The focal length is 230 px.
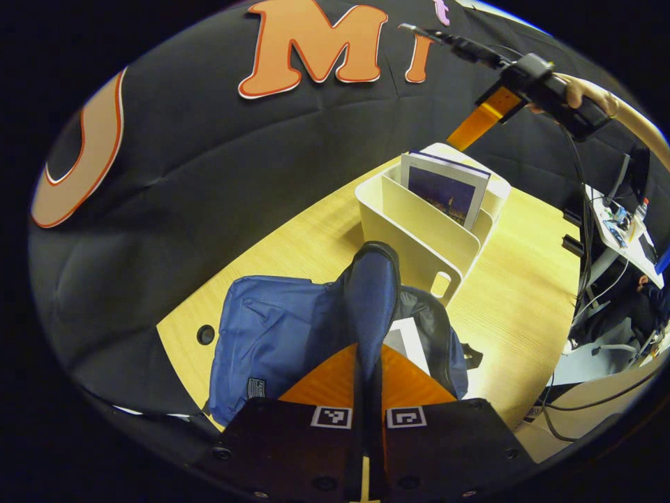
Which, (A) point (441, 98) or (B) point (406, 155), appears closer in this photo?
(B) point (406, 155)

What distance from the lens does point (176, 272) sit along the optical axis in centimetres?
44.4

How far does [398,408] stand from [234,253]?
1.946ft

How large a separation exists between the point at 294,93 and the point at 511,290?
2.310 feet

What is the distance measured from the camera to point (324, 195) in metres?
0.69

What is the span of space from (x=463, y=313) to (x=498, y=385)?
0.692 ft

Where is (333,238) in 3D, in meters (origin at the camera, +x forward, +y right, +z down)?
(0.599, -0.003, -0.039)

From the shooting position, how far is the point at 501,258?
0.47 meters

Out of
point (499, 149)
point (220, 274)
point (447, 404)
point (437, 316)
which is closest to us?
point (447, 404)

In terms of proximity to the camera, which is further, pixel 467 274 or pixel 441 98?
pixel 441 98

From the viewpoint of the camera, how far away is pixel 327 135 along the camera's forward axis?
1.645 ft

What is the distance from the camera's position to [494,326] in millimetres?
368

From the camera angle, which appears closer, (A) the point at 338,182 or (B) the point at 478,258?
(B) the point at 478,258

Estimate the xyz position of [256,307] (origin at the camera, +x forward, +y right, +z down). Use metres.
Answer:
(0.363, -0.139, 0.109)

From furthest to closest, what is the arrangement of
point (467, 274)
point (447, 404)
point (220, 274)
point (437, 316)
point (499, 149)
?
1. point (499, 149)
2. point (220, 274)
3. point (467, 274)
4. point (437, 316)
5. point (447, 404)

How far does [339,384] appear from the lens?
0.09 m

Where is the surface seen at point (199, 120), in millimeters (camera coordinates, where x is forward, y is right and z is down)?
(258, -233, -243)

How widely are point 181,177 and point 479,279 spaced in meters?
0.68

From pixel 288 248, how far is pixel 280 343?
32.7cm

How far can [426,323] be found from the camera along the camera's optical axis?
1.171ft

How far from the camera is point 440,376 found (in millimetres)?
272

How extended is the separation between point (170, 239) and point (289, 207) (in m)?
0.34

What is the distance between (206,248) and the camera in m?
0.48
